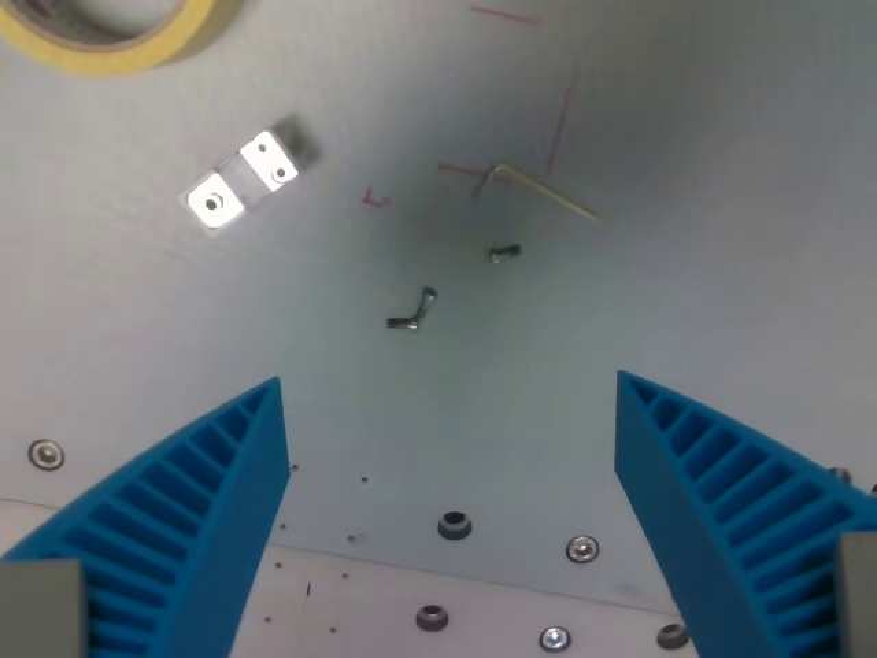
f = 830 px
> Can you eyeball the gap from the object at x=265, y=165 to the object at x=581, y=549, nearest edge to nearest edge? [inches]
9 inches
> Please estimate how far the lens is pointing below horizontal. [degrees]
69 deg
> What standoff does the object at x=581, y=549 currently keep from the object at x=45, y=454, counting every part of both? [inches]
10 inches
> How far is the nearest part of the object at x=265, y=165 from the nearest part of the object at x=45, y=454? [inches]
6 inches
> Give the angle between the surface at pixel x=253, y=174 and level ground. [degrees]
14 deg
